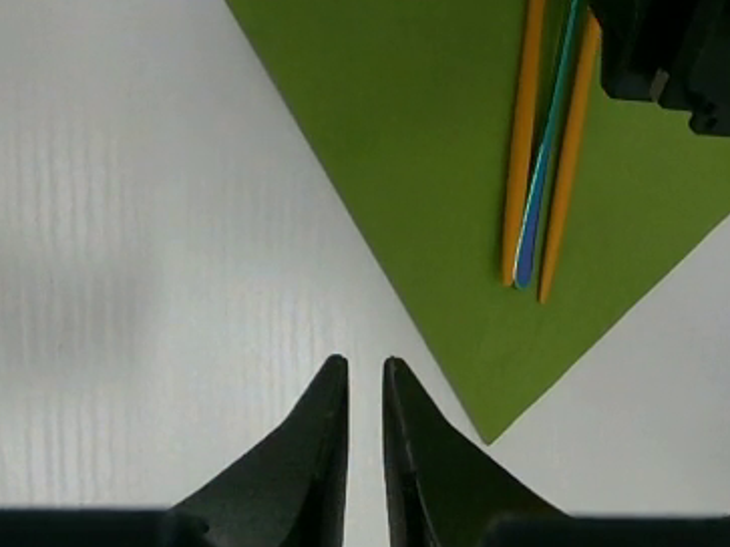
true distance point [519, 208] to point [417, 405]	215 mm
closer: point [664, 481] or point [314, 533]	point [314, 533]
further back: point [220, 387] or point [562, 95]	point [562, 95]
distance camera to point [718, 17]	193 mm
